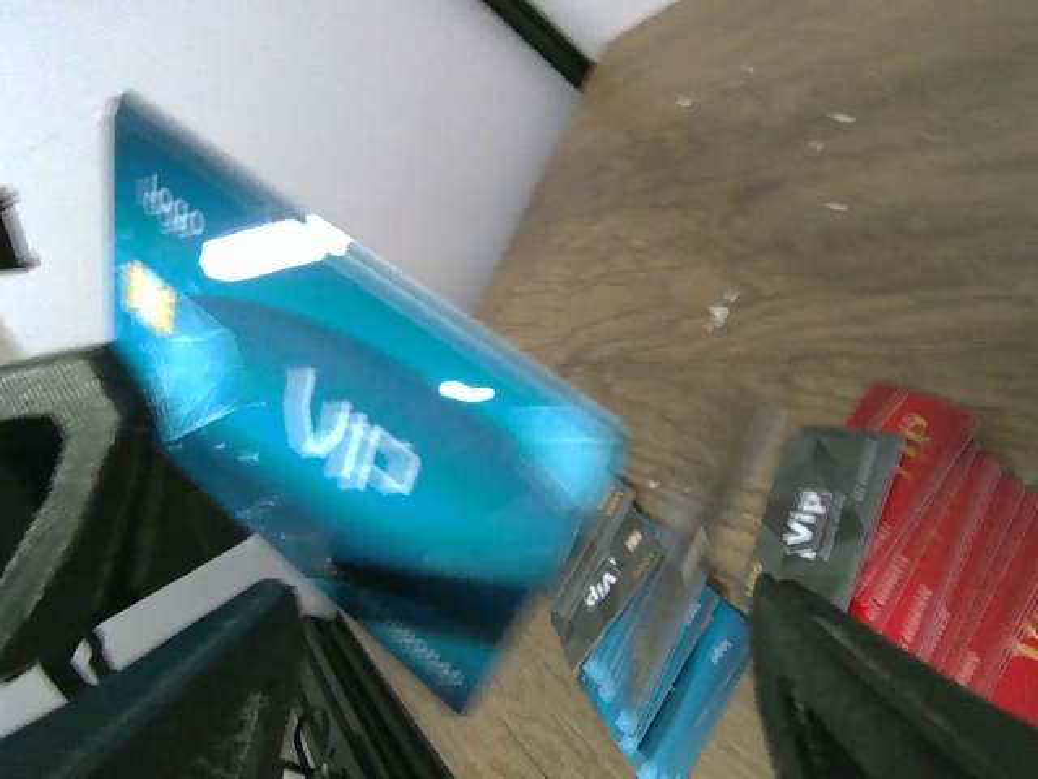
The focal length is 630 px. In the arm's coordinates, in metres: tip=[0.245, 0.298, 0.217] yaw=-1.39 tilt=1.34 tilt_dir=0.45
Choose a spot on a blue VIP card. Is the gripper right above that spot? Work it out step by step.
Blue VIP card: at (419, 466)
Going straight down, the gripper lands at: (526, 618)
Error right in the picture ≈ 0.015 m (as if seen from straight overhead; perspective puts the point's pixel left of the landing spot)
Error up in the picture ≈ 0.004 m
Picture right, in the arm's axes = (cos(yaw), sin(yaw)) = (cos(-1.39), sin(-1.39)) = (0.180, -0.984)
Picture up, in the arm's axes = (-sin(yaw), cos(yaw)) = (0.984, 0.180)
Move = error right * picture right + error up * picture up = 0.015 * (0.180, -0.984) + 0.004 * (0.984, 0.180) = (0.007, -0.014) m
New position = tip + move = (0.245, 0.298) + (0.007, -0.014) = (0.252, 0.284) m
Length of the move = sqrt(0.007^2 + (-0.014)^2) = 0.016 m
Lined up (within 0.02 m)? 0.016 < 0.02, so yes
